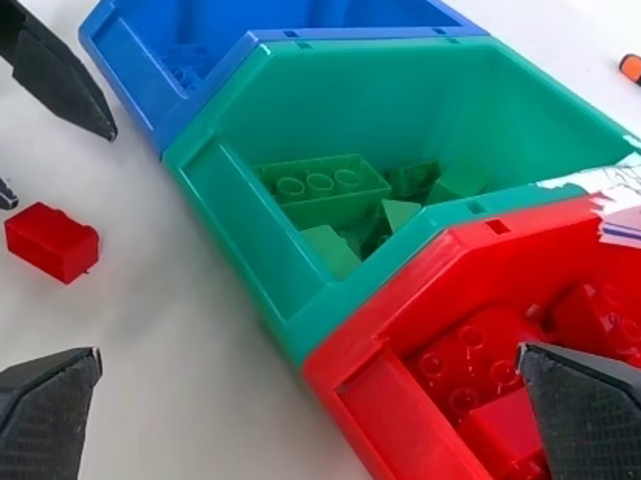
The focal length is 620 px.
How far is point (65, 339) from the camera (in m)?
0.233
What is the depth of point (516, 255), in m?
0.199
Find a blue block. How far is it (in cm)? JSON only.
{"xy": [190, 10], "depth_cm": 33.2}
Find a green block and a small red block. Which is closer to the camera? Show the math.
Green block: pixel (525, 139), depth ≈ 29.3 cm
Small red block: pixel (45, 238), depth ≈ 24.0 cm
Depths: 24.0 < 29.3
Closer to the camera: small red block
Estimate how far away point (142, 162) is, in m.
0.315
